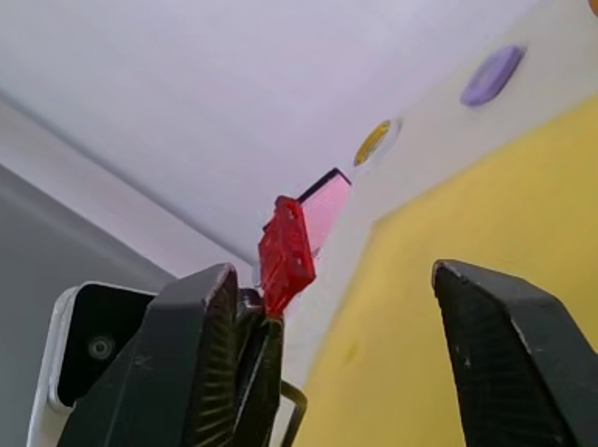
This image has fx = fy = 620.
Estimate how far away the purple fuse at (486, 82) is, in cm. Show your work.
Real span ≈ 7.4 cm
Opposite edges: (469, 106), (515, 45)
Span in pixels = √((515 - 469)² + (106 - 45)²) = 76 px
Distance from the camera = focal length × real span / span in pixels = 620 × 7.4 / 76 = 60.4 cm
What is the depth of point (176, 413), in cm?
6.3
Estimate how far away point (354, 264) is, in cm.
64.1
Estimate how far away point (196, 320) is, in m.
0.074
